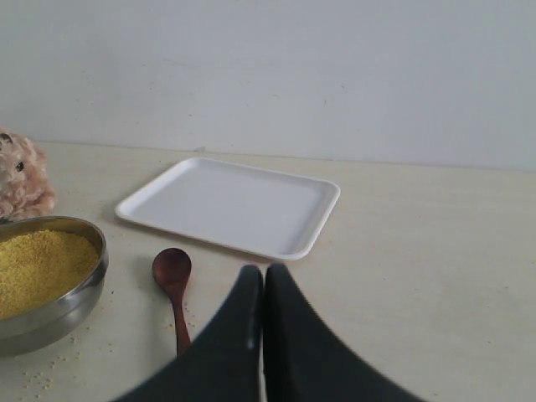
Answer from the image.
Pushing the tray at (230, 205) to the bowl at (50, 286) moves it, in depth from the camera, closer
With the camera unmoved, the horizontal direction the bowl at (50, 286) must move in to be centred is right.
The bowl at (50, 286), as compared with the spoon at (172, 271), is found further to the left in the image.
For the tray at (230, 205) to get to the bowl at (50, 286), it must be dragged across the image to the left.
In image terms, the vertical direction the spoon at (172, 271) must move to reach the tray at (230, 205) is up.
